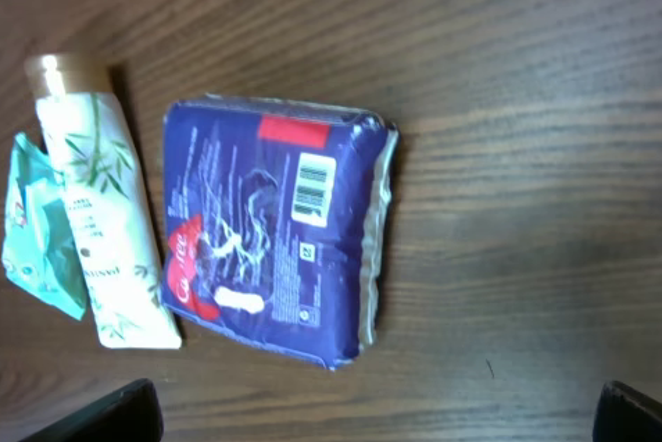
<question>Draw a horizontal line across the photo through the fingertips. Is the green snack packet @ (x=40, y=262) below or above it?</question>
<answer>above</answer>
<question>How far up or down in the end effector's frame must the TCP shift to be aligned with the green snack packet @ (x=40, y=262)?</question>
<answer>3.3 inches down</answer>
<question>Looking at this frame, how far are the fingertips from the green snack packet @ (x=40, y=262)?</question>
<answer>13.9 inches</answer>
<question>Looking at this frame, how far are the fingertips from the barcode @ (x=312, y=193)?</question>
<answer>5.5 inches</answer>
